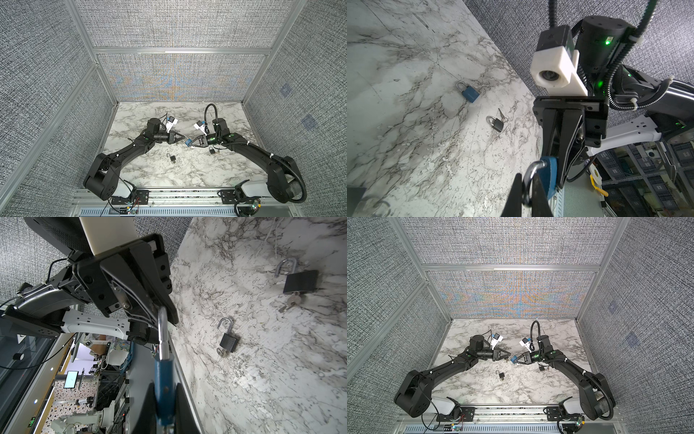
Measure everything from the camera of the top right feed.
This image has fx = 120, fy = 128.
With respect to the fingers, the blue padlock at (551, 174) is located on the right.
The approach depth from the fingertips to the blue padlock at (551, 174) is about 19 mm.
